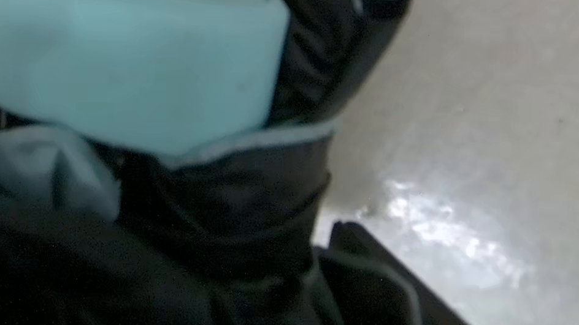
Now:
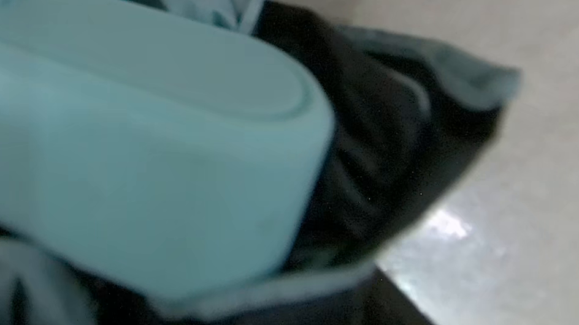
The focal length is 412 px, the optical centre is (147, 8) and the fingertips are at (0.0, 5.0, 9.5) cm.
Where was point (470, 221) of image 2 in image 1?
[433, 153]
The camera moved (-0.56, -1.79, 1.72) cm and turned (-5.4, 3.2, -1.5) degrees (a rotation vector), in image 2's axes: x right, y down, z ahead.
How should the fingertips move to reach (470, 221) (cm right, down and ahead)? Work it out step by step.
In image 1: (433, 153)
Lens distortion: small
Corrected for the turn = (433, 153) rotated by (5.4, -3.2, 1.5) degrees = (390, 113)
Shift in y = 113 - 221 = -108 px
Pixels from centre = 113 - 8 = 105 px
Depth = (focal length × move down - pixels from centre × move ahead) / shift = (412 × (-1.79) - 105 × 1.72) / (-108) = (-737.48 - 180.6) / (-108) = -918.08 / (-108) = 8.5 cm
Right of the camera ≈ 6.7 cm
Down from the camera ≈ 4.2 cm
From the fingertips = (right, down, depth) - fingertips = (6.7, 4.2, 8.5) - (0.0, 5.0, 9.5) = (6.7, -0.8, -1.0) cm
Between the fingers? no
